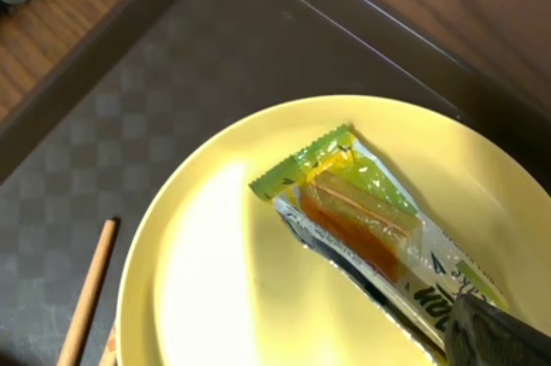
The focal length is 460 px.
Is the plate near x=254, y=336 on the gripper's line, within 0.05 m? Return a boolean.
False
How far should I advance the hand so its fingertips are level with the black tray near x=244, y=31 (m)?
~0.166 m.
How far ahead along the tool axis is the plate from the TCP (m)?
~0.073 m.
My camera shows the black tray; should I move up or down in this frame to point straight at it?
Up.
